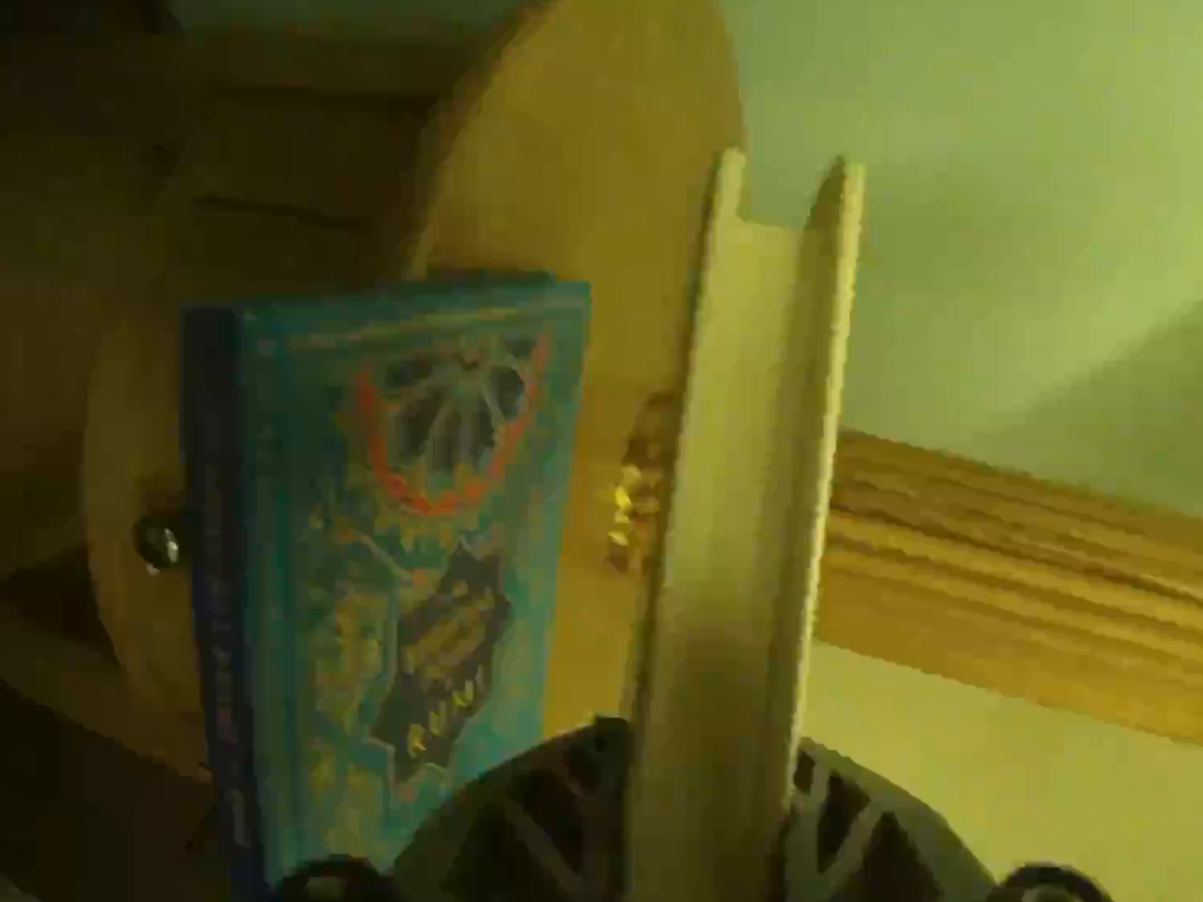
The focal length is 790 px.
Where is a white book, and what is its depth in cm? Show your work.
Position in the image: (729, 581)
Edge pixels: (639, 629), (810, 650)
Apparent size = sqrt((810 - 639)^2 + (650 - 629)^2) = 172 px
Physical size: about 2.2 cm
Distance from the camera = focal length * physical size / apparent size = 790 * 2.2 / 172 = 10.1 cm
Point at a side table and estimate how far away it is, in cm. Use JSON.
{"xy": [596, 97], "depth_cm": 27.6}
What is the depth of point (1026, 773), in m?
1.16
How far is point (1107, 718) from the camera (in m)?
0.39
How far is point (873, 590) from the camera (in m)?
0.39
